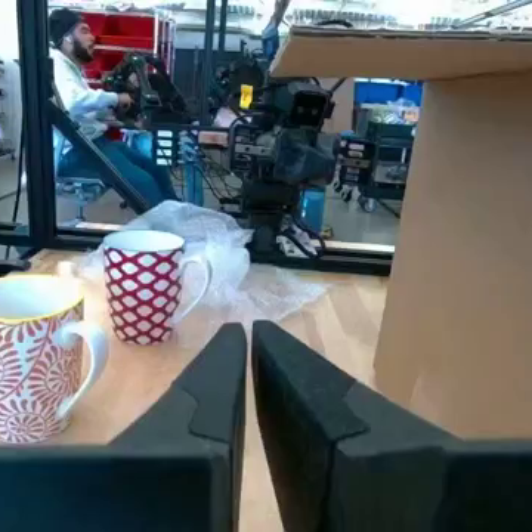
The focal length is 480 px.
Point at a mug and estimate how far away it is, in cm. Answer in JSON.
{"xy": [25, 327], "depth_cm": 31.5}
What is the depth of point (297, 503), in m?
0.071
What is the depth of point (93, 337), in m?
0.326
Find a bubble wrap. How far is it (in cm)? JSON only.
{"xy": [256, 293], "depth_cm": 63.4}
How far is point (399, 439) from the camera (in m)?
0.058
